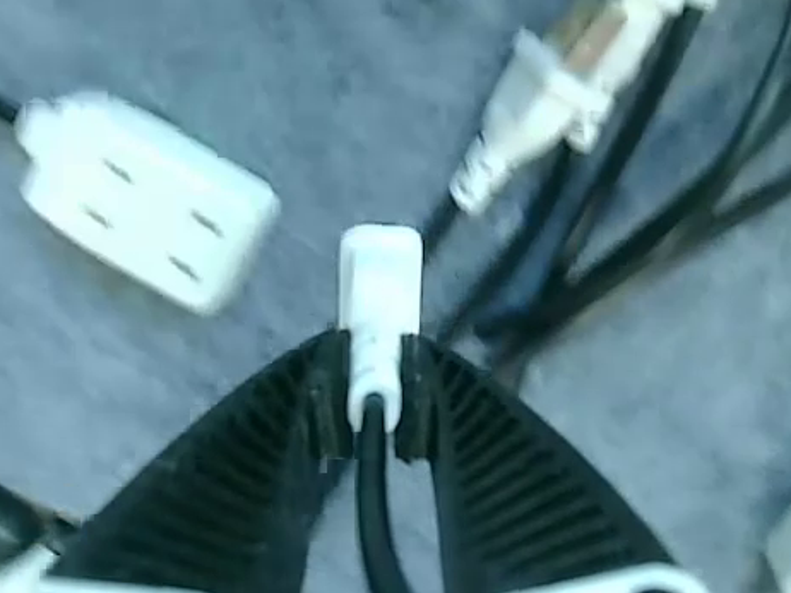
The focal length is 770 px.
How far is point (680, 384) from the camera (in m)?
0.19
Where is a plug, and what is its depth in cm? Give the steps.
Pixel: (172, 213)
Edge pixels: (97, 255), (171, 127)
Apparent size = √((171 - 97)² + (255 - 127)²) = 148 px
Real size ≈ 3.4 cm
Distance = focal length × real size / apparent size = 770 × 3.4 / 148 = 17.7 cm
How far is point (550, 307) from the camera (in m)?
0.18
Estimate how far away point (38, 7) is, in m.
0.18
